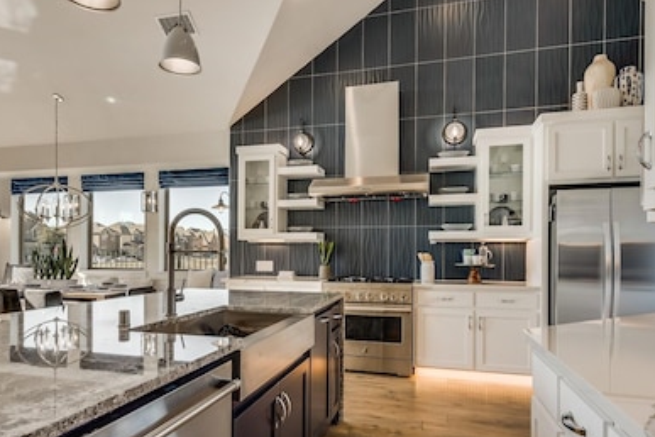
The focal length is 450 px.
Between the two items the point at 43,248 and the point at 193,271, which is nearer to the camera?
the point at 193,271

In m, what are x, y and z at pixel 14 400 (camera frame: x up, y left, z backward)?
(-0.33, 0.56, -0.76)

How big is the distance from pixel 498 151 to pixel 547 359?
130 inches

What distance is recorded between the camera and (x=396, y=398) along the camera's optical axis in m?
3.46

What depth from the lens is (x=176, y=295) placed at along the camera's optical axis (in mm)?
2303

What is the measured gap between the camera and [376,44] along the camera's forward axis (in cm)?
513

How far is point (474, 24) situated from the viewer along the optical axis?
4.85 metres

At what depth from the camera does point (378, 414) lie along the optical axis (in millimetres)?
3109

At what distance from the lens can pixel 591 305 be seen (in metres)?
3.44

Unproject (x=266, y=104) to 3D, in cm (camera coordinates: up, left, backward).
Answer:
(133, 73, -540)

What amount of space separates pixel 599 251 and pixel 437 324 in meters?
1.46

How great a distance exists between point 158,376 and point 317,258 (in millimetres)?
4170

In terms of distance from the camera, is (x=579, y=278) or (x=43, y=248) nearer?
(x=579, y=278)

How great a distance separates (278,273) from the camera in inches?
204

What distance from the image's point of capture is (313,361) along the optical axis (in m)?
2.27

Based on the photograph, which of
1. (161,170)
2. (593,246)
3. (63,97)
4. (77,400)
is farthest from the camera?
(161,170)

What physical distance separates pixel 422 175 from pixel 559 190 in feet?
4.01

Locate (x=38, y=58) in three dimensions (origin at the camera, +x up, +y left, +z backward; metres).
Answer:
(1.71, 3.14, -4.88)

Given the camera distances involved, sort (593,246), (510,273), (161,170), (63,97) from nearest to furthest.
(593,246), (510,273), (63,97), (161,170)

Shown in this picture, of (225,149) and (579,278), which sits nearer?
(579,278)

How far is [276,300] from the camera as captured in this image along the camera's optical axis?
242cm

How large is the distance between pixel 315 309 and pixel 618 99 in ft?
10.2

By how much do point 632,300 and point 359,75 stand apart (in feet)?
11.2
